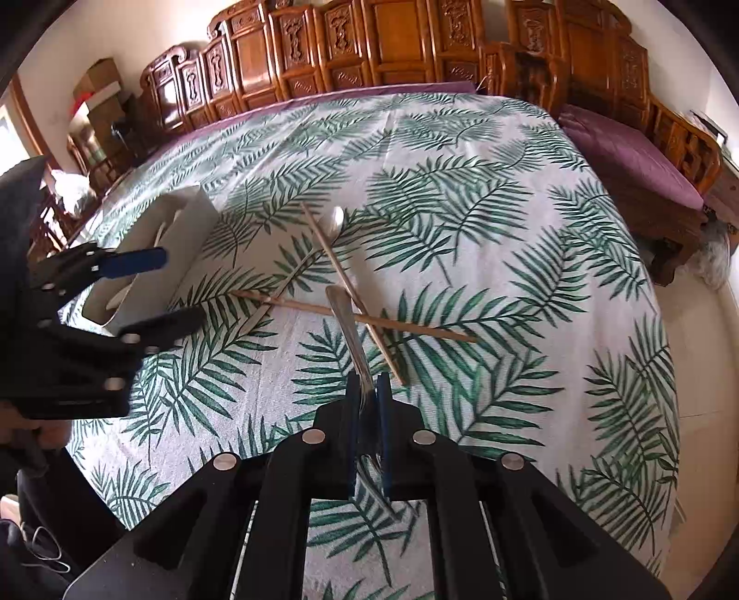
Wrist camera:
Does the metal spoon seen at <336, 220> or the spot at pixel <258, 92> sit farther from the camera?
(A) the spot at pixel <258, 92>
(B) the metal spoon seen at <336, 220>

A

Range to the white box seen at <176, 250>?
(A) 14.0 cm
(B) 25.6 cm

B

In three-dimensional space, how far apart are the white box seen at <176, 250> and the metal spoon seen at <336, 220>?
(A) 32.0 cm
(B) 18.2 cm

B

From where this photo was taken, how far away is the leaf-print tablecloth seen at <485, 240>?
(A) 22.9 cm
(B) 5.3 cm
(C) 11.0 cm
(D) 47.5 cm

A

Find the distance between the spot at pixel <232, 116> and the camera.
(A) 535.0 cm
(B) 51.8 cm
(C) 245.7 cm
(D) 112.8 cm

D

